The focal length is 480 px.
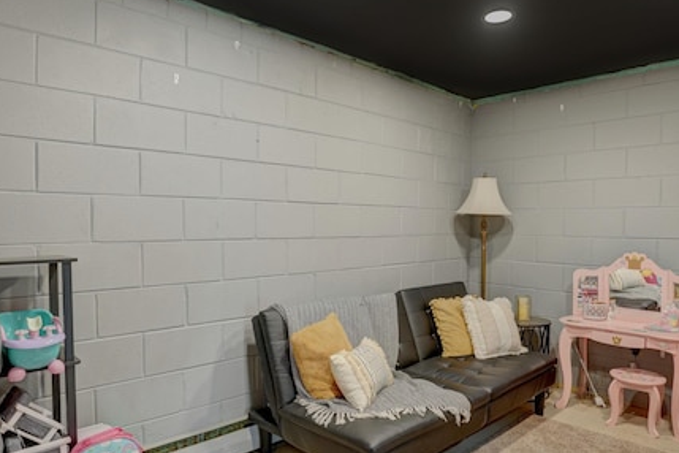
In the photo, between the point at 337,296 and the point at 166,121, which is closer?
the point at 166,121

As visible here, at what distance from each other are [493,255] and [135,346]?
309cm

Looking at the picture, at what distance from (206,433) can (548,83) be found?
3494 mm

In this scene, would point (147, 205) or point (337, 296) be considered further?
point (337, 296)

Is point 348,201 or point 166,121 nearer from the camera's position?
point 166,121

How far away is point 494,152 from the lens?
426cm

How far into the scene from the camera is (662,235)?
11.3ft

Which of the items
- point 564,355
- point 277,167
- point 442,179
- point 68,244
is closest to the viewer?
point 68,244

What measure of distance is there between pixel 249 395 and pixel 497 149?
9.55 feet

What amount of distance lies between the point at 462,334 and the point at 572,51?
197 cm

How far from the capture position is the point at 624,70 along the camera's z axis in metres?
3.56

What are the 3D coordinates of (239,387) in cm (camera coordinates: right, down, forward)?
(-57, 91, 267)

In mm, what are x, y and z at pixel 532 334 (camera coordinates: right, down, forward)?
(1490, 844, 3792)

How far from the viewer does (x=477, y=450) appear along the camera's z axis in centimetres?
274

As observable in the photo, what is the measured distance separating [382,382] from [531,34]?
218 cm

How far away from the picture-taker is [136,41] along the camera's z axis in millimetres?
2254

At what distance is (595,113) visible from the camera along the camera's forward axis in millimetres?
3711

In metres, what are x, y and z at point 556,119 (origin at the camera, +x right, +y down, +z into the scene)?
(1.70, -0.84, 3.90)

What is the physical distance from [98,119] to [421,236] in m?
2.53

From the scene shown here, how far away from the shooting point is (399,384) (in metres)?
2.67

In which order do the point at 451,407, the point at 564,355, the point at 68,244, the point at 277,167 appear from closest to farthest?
the point at 68,244
the point at 451,407
the point at 277,167
the point at 564,355

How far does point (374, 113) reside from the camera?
3463 mm

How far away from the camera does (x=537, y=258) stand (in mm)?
3996
